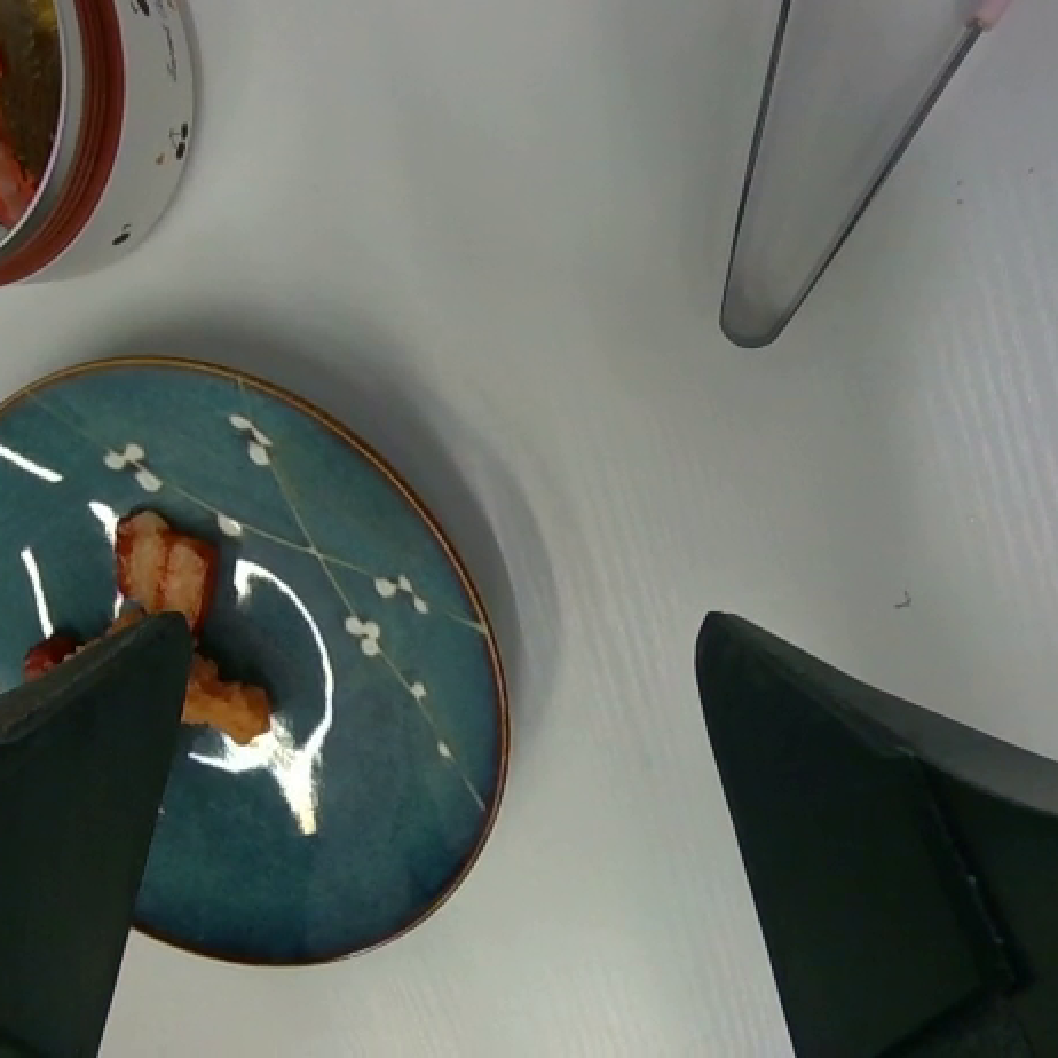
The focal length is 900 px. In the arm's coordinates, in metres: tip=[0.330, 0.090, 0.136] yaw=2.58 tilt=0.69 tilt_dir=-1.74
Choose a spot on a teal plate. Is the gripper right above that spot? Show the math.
Teal plate: pixel (312, 841)
Spot straight below the gripper: (575, 483)
Gap right in the picture: about -0.087 m
Gap up in the picture: about -0.129 m
Picture right, in the arm's axes = (cos(yaw), sin(yaw)) = (cos(2.58), sin(2.58)) = (-0.846, 0.533)
Picture up, in the arm's axes = (-sin(yaw), cos(yaw)) = (-0.533, -0.846)
Move = gap right * picture right + gap up * picture up = -0.087 * (-0.846, 0.533) + (-0.129) * (-0.533, -0.846) = (0.142, 0.063) m
Target = tip + move = (0.330, 0.090) + (0.142, 0.063) = (0.472, 0.153) m
Distance to move = sqrt(0.142^2 + 0.063^2) = 0.155 m
Lined up (within 0.02 m)? 0.155 >= 0.02, so no
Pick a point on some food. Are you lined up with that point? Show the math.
Food: pixel (163, 566)
Spot straight below the gripper: (575, 483)
Gap right in the picture: about -0.130 m
Gap up in the picture: about -0.030 m
Picture right, in the arm's axes = (cos(yaw), sin(yaw)) = (cos(2.58), sin(2.58)) = (-0.846, 0.533)
Picture up, in the arm's axes = (-sin(yaw), cos(yaw)) = (-0.533, -0.846)
Move = gap right * picture right + gap up * picture up = -0.130 * (-0.846, 0.533) + (-0.030) * (-0.533, -0.846) = (0.126, -0.044) m
Target = tip + move = (0.330, 0.090) + (0.126, -0.044) = (0.456, 0.046) m
Distance to move = sqrt(0.126^2 + (-0.044)^2) = 0.133 m
Lined up (within 0.02 m)? 0.133 >= 0.02, so no
